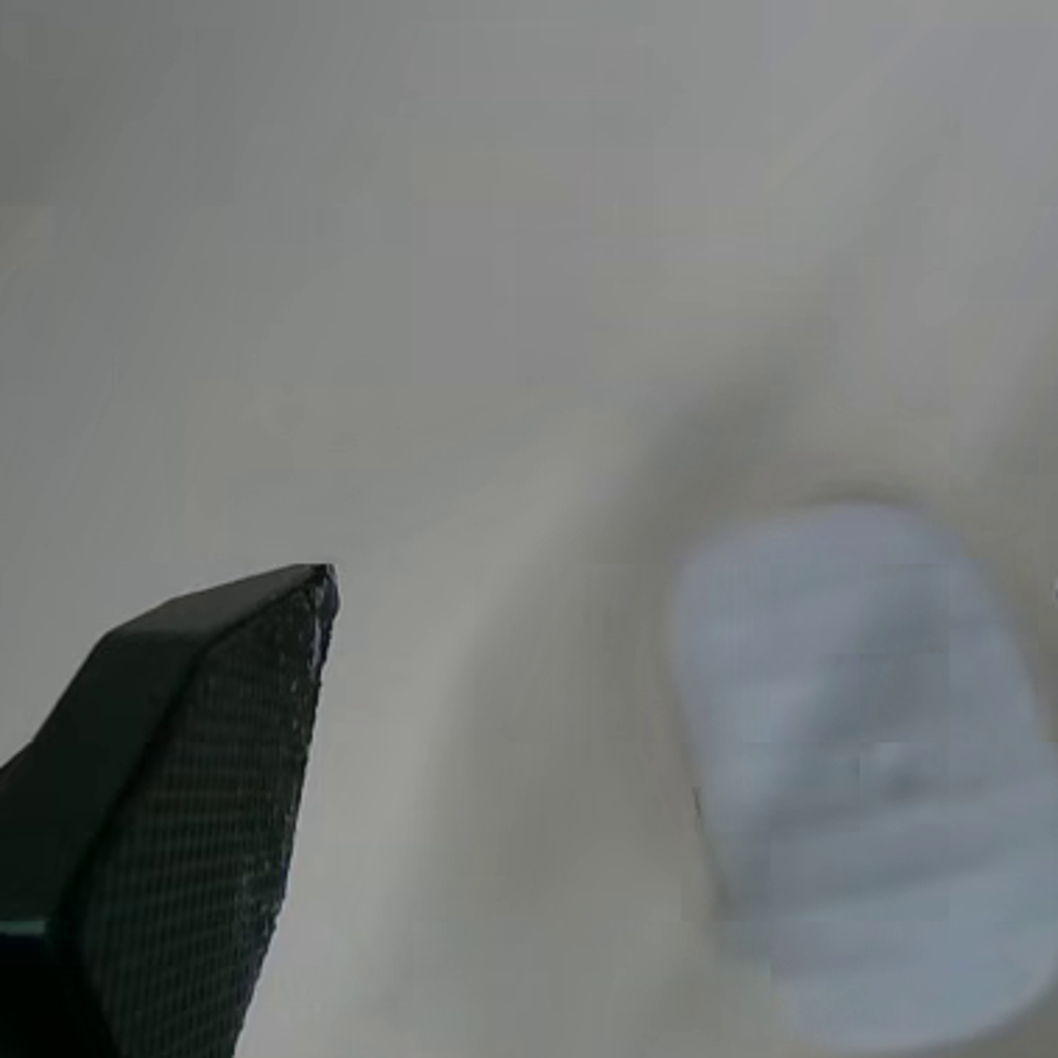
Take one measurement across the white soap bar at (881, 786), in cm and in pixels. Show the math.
Real size ≈ 6.1 cm
Endpoints: (820, 509), (938, 1043)
Apparent size = √((938 − 820)² + (1043 − 509)²) = 547 px
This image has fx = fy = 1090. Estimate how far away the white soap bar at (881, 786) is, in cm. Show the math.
Distance from the camera = focal length × real size ÷ apparent size = 1090 × 6.1 ÷ 547 = 12.2 cm
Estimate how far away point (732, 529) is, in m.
0.136
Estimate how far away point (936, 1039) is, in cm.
10.8
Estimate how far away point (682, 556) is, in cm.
13.5
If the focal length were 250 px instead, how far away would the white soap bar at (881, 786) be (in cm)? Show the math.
Distance from the camera = focal length × real size ÷ apparent size = 250 × 6.1 ÷ 547 = 2.8 cm
